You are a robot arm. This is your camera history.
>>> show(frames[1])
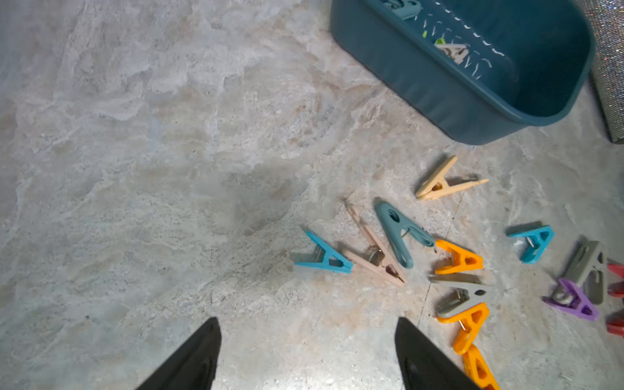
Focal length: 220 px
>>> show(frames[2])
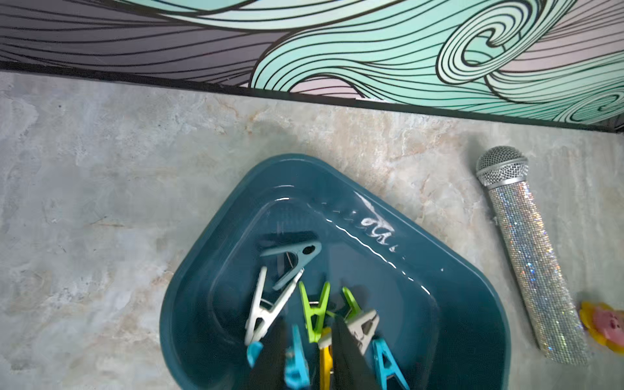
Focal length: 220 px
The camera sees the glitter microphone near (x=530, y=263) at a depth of 0.250 m.
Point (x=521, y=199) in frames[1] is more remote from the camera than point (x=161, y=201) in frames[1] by 0.051 m.
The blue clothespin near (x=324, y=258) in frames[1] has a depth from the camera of 0.181 m.
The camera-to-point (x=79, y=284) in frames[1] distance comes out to 0.161 m.
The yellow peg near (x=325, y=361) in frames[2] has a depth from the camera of 0.195 m.
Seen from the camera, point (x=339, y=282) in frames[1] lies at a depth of 0.188 m.
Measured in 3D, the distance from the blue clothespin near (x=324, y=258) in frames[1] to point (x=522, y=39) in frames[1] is 0.321 m.
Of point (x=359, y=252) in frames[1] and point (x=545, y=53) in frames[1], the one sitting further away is point (x=545, y=53) in frames[1].
